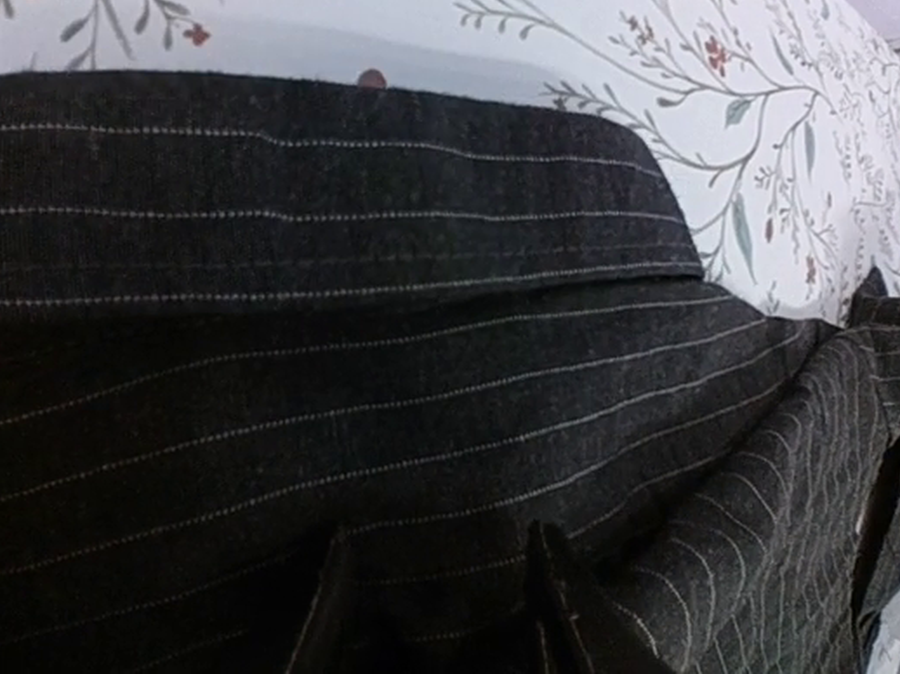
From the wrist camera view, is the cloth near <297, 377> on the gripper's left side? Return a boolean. true
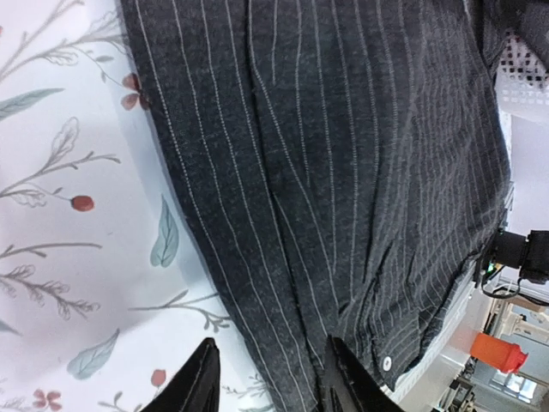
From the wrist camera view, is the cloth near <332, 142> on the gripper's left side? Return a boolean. false
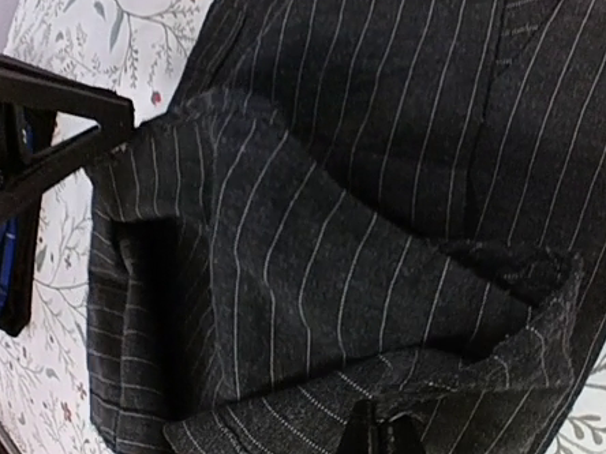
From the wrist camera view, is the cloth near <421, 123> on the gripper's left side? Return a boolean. false
